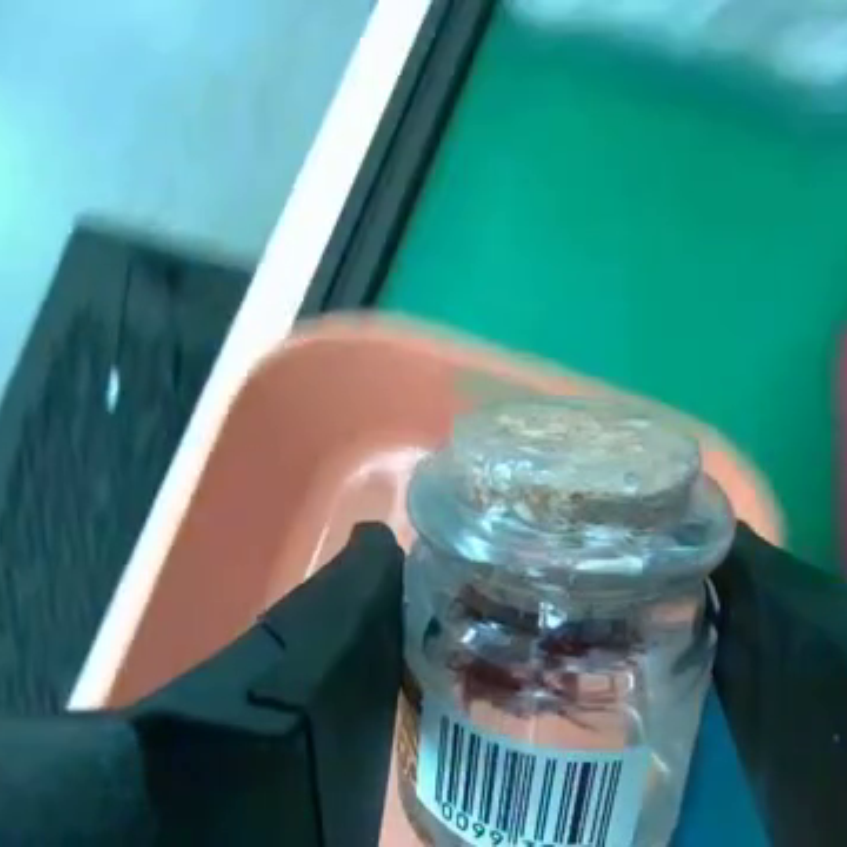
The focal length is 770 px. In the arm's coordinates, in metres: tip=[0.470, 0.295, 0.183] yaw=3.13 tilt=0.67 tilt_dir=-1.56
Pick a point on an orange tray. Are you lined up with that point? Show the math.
Orange tray: at (309, 471)
Going straight down, the gripper lands at: (550, 566)
Error right in the picture ≈ -0.072 m
Error up in the picture ≈ 0.055 m
Picture right, in the arm's axes = (cos(yaw), sin(yaw)) = (cos(3.13), sin(3.13)) = (-1.000, 0.012)
Picture up, in the arm's axes = (-sin(yaw), cos(yaw)) = (-0.012, -1.000)
Move = error right × picture right + error up × picture up = -0.072 × (-1.000, 0.012) + 0.055 × (-0.012, -1.000) = (0.071, -0.056) m
Target = tip + move = (0.470, 0.295) + (0.071, -0.056) = (0.541, 0.239) m
Length of the move = √(0.071² + (-0.056)²) = 0.090 m
Lined up (within 0.02 m)? 0.090 ≥ 0.02, so no
